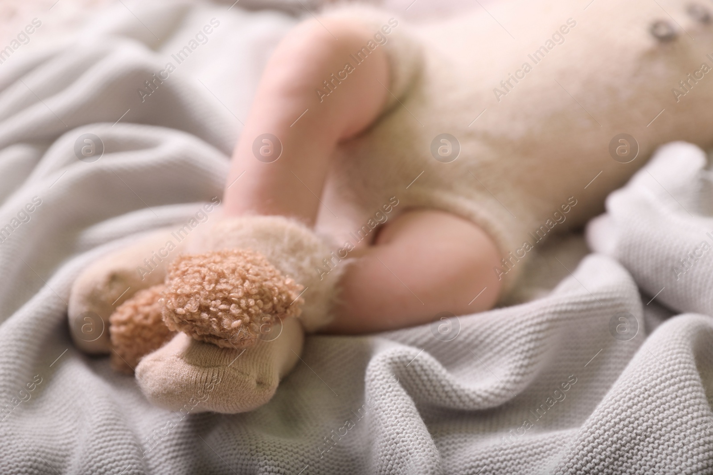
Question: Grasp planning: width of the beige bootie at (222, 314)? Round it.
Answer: Roughly 6 cm

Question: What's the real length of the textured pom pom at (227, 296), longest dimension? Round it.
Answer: Roughly 5 cm

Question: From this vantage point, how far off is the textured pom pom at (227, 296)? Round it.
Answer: Roughly 24 cm

